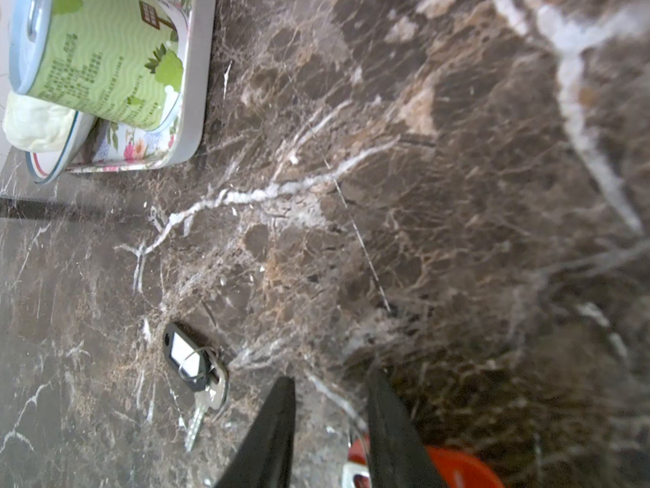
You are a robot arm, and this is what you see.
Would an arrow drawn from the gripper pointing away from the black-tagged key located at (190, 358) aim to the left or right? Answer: Right.
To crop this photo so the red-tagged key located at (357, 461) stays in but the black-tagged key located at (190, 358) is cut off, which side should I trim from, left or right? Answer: Left.
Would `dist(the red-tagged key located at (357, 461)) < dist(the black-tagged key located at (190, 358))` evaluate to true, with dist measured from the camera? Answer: Yes.
